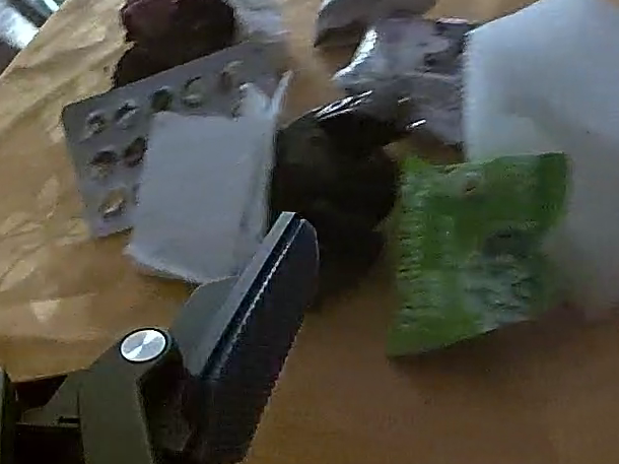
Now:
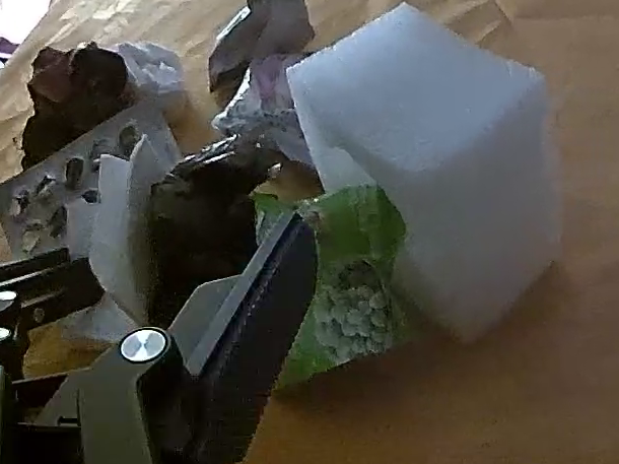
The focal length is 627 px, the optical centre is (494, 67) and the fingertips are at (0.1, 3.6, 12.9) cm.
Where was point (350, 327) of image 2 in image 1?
[495, 295]
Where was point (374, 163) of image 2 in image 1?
[562, 132]
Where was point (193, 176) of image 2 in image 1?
[325, 124]
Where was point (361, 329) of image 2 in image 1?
[506, 298]
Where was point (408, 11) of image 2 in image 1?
out of view
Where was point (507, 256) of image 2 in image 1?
out of view
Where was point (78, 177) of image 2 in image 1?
[165, 110]
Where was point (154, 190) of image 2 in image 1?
[281, 133]
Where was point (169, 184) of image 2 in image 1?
[299, 129]
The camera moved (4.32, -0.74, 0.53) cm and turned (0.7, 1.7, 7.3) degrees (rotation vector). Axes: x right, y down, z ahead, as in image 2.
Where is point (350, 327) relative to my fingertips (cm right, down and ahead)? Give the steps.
Match in image 1: (495, 295)
Lens distortion: too large to triangulate
Depth ~ 15.7 cm
Right of the camera ~ -3.9 cm
Down from the camera ~ 7.1 cm
From the fingertips = (right, down, depth) - fingertips = (-3.9, 7.1, 15.7) - (0.1, 3.6, 12.9) = (-4.0, 3.5, 2.8) cm
Would the fingertips close on that exact spot? no
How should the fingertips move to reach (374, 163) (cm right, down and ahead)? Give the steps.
Match in image 1: (562, 132)
Lens distortion: small
Without the rotation = (562, 132) rotated by (-0.7, -1.7, -7.3) degrees = (552, 132)
Disparity in x = 552 - 374 = 178 px
Pixels from centre = 552 - 494 = 58 px
Depth = (focal length * move right - pixels from centre * move ahead) / disparity = (627 * 4.32 - 58 * 0.53) / 178 = (2708.64 - 30.74) / 178 = 2677.9 / 178 = 15.0 cm
Right of the camera = (x - centre x) * depth / focal length = (374 - 494) * 15.0 / 627 = -2.9 cm
Down from the camera = (y - centre y) * depth / focal length = (163 - 67) * 15.0 / 627 = 2.3 cm
From the fingertips = (right, down, depth) - fingertips = (-2.9, 2.3, 15.0) - (0.1, 3.6, 12.9) = (-3.0, -1.3, 2.1) cm
Would the fingertips close on that exact spot? no
